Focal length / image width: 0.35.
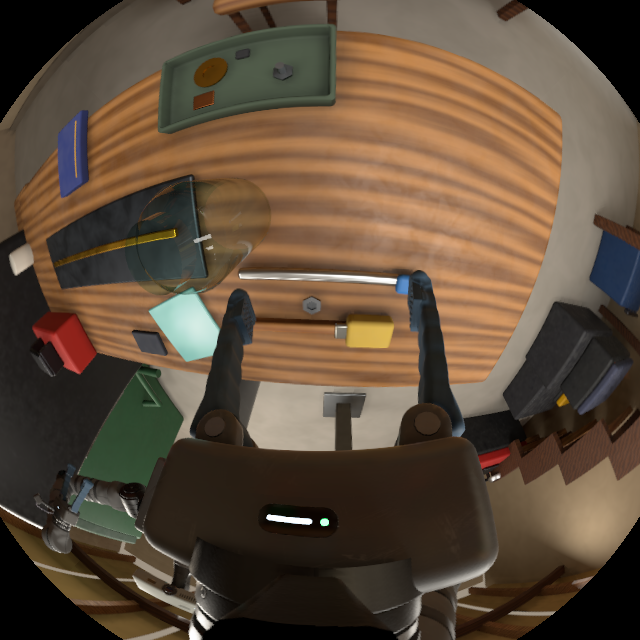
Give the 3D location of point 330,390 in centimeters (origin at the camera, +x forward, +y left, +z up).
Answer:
(182.3, -8.7, -58.7)

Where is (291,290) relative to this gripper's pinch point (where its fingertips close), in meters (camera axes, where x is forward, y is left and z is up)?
(0.195, 0.054, 0.030)

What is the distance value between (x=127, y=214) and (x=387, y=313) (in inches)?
20.37

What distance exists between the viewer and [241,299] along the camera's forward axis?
6.43 inches

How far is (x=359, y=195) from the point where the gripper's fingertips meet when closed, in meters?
0.191

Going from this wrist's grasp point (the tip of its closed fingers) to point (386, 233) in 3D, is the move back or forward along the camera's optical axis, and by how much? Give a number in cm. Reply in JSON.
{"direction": "forward", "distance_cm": 13.2}

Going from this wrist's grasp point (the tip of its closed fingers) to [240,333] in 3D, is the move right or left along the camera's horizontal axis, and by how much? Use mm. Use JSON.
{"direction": "left", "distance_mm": 61}

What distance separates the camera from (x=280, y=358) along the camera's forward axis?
0.462 meters

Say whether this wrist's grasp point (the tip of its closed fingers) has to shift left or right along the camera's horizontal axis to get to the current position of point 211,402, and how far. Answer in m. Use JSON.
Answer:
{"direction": "left", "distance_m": 0.054}

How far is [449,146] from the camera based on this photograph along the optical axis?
0.218m

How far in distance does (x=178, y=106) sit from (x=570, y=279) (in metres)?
2.512

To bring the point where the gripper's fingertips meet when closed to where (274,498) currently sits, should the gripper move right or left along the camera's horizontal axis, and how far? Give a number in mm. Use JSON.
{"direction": "left", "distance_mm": 18}

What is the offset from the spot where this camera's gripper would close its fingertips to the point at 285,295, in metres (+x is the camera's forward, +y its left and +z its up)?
(0.201, 0.065, 0.022)

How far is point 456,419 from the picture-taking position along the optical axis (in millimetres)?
64

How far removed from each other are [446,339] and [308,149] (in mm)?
419

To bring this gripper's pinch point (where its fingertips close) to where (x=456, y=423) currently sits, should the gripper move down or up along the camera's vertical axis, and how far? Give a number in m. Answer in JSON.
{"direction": "down", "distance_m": 0.055}

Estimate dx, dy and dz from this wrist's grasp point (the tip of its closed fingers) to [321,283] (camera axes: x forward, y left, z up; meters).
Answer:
(0.185, 0.004, 0.039)

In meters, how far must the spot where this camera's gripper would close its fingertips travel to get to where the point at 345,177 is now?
0.198

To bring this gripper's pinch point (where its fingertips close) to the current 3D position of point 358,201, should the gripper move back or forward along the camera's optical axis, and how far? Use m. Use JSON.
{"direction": "forward", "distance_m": 0.108}

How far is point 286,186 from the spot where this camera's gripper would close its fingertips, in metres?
0.202
